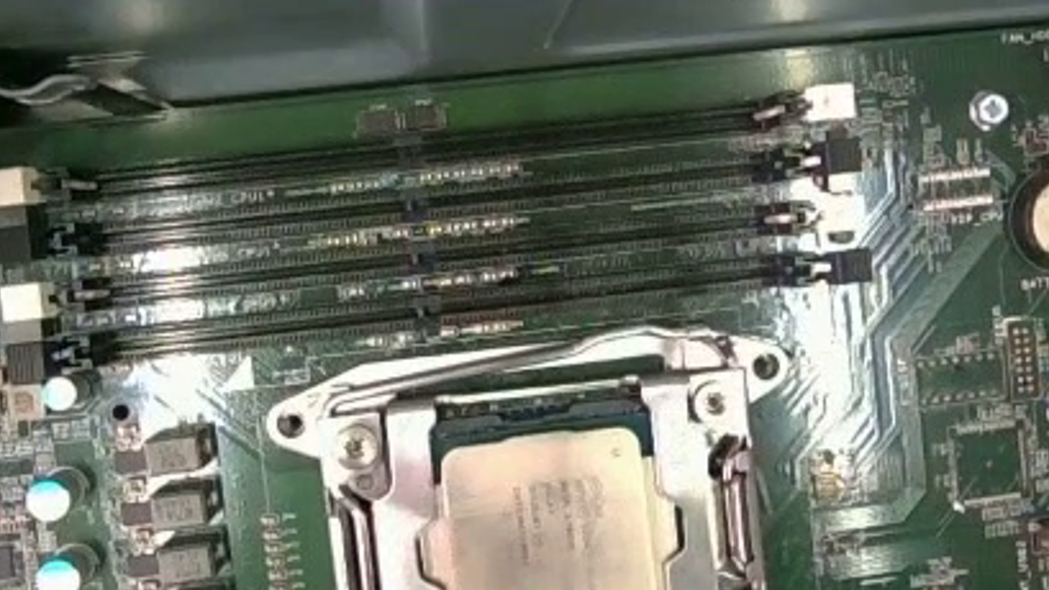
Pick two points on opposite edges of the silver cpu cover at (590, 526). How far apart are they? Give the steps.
True size: about 8.2 cm
Edges: (333, 560), (756, 505)
Size in pixels = sqrt((756 - 333)^2 + (560 - 505)^2) = 427 px
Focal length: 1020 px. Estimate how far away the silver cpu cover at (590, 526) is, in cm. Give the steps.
Distance from the camera = focal length * true size / size in pixels = 1020 * 8.2 / 427 = 19.6 cm
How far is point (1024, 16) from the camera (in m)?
0.205
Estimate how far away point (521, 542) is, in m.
0.193
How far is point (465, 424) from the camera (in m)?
0.195
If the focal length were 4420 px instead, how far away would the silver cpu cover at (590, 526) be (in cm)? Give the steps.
Distance from the camera = focal length * true size / size in pixels = 4420 * 8.2 / 427 = 84.9 cm
